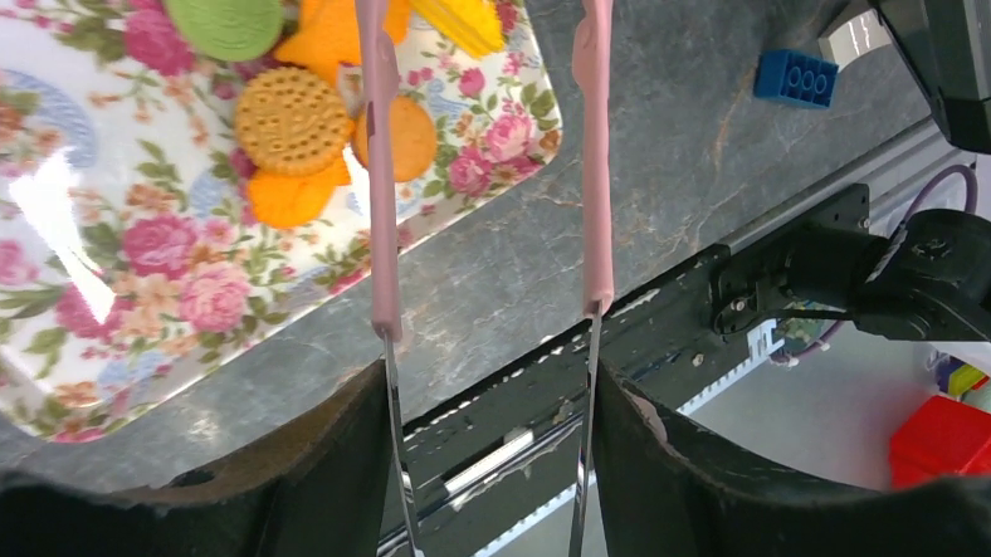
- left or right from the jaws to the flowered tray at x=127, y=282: Left.
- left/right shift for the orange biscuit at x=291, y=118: Left by 8.7 cm.
